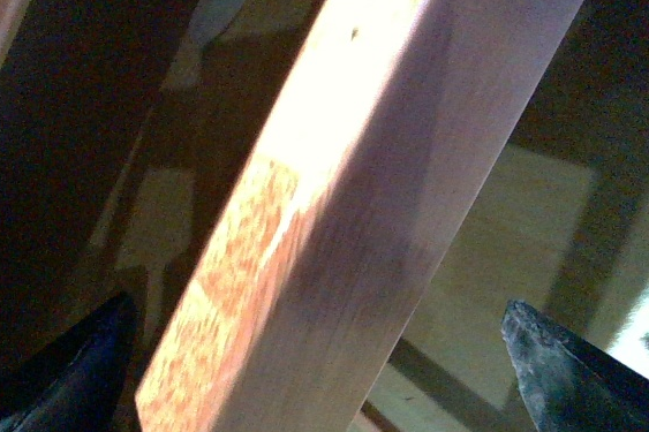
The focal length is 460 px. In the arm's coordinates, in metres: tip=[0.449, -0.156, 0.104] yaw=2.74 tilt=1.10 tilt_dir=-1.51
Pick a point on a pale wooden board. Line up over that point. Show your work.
Pale wooden board: at (372, 167)
Spot straight below the gripper: (319, 315)
Gap right in the image ≈ 0.027 m
Gap up in the image ≈ 0.017 m
Image right, in the arm's axes = (cos(yaw), sin(yaw)) = (cos(2.74), sin(2.74)) = (-0.920, 0.391)
Image up, in the arm's axes = (-sin(yaw), cos(yaw)) = (-0.391, -0.920)
Move = gap right × image right + gap up × image up = 0.027 × (-0.920, 0.391) + 0.017 × (-0.391, -0.920) = (-0.031, -0.005) m
New position = tip + move = (0.449, -0.156) + (-0.031, -0.005) = (0.418, -0.161) m
Length of the move = √((-0.031)² + (-0.005)²) = 0.031 m
Lined up before moving (within 0.02 m)? 0.031 ≥ 0.02, so no
